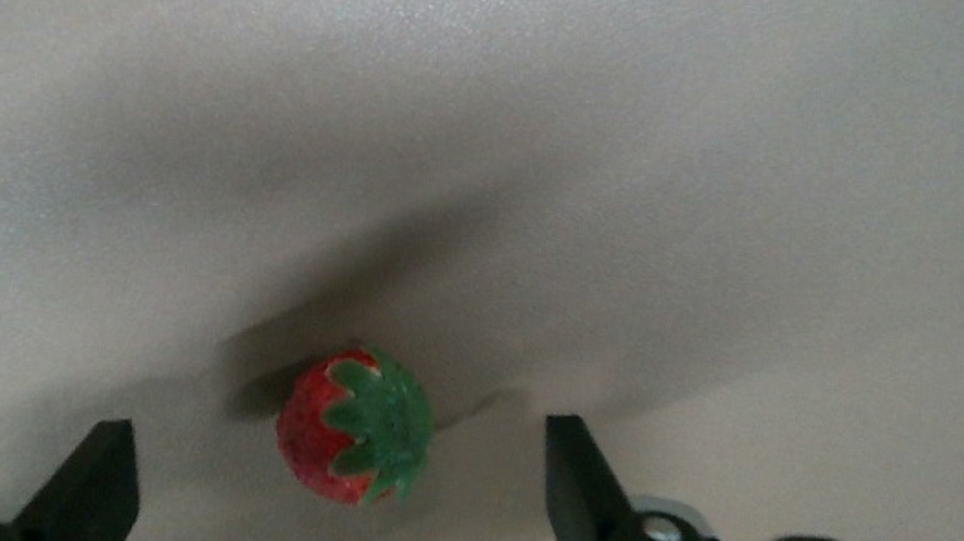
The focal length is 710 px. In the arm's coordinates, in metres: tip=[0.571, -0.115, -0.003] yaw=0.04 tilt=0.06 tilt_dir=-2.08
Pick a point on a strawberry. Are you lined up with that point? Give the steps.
Strawberry: pixel (354, 426)
Where the gripper would land: (342, 435)
Gap right in the image ≈ 0.005 m
Gap up in the image ≈ 0.013 m
Image right, in the arm's axes = (cos(yaw), sin(yaw)) = (cos(0.04), sin(0.04)) = (0.999, 0.040)
Image up, in the arm's axes = (-sin(yaw), cos(yaw)) = (-0.040, 0.999)
Move = gap right × image right + gap up × image up = 0.005 × (0.999, 0.040) + 0.013 × (-0.040, 0.999) = (0.004, 0.013) m
New position = tip + move = (0.571, -0.115) + (0.004, 0.013) = (0.575, -0.102) m
Length of the move = √(0.004² + 0.013²) = 0.014 m
Lined up (within 0.02 m)? 0.014 < 0.02, so yes
